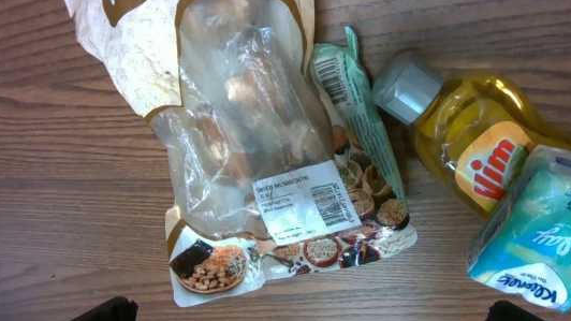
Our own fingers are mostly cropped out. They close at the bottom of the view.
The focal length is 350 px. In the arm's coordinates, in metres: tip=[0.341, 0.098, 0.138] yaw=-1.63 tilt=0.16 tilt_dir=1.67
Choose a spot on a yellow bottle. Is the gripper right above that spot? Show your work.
Yellow bottle: pixel (479, 127)
Where the gripper would land: (347, 187)
Error right in the picture ≈ 0.059 m
Error up in the picture ≈ 0.028 m
Picture right, in the arm's axes = (cos(yaw), sin(yaw)) = (cos(-1.63), sin(-1.63)) = (-0.059, -0.998)
Picture up, in the arm's axes = (-sin(yaw), cos(yaw)) = (0.998, -0.059)
Move = error right × picture right + error up × picture up = 0.059 × (-0.059, -0.998) + 0.028 × (0.998, -0.059) = (0.024, -0.061) m
New position = tip + move = (0.341, 0.098) + (0.024, -0.061) = (0.365, 0.037) m
Distance to move = √(0.024² + (-0.061)²) = 0.066 m
Lined up (within 0.02 m)? 0.066 ≥ 0.02, so no
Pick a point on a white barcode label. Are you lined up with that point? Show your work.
White barcode label: pixel (303, 198)
Where the gripper would land: (347, 187)
Error right in the picture ≈ -0.023 m
Error up in the picture ≈ -0.007 m
Picture right, in the arm's axes = (cos(yaw), sin(yaw)) = (cos(-1.63), sin(-1.63)) = (-0.059, -0.998)
Picture up, in the arm's axes = (-sin(yaw), cos(yaw)) = (0.998, -0.059)
Move = error right × picture right + error up × picture up = -0.023 × (-0.059, -0.998) + (-0.007) × (0.998, -0.059) = (-0.006, 0.023) m
New position = tip + move = (0.341, 0.098) + (-0.006, 0.023) = (0.335, 0.121) m
Distance to move = √((-0.006)² + 0.023²) = 0.024 m
Lined up (within 0.02 m)? 0.024 ≥ 0.02, so no
